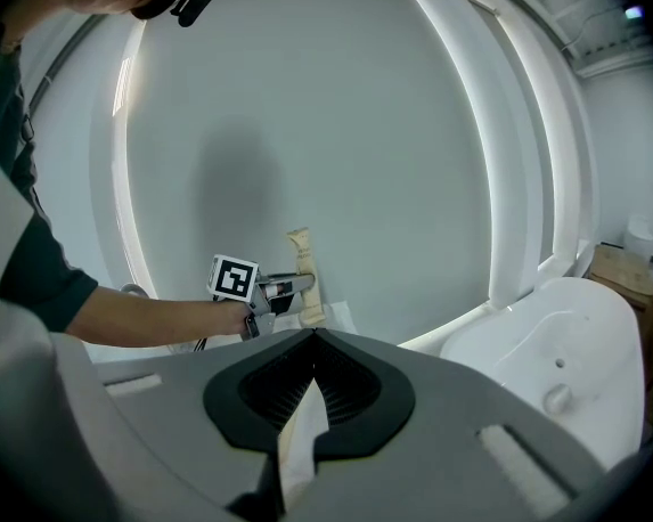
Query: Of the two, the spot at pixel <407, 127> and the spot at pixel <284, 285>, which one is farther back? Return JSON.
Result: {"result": "spot at pixel <407, 127>"}
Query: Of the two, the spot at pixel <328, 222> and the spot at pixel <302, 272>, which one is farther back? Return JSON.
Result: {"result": "spot at pixel <328, 222>"}
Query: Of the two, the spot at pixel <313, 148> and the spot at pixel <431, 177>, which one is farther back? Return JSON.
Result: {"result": "spot at pixel <431, 177>"}
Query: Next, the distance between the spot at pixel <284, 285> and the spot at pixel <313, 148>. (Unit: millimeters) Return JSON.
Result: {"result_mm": 428}
